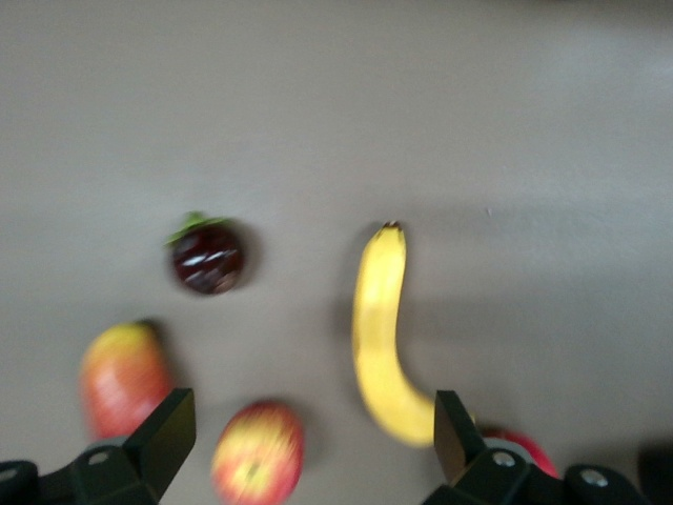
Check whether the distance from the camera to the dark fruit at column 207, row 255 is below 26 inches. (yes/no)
yes
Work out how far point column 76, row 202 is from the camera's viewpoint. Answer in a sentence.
It's 13.7 inches away.
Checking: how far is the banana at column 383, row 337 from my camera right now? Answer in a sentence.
The depth is 12.6 inches.
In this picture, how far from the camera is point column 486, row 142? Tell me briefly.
Looks like 13.4 inches.
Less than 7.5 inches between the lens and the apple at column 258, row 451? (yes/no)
no
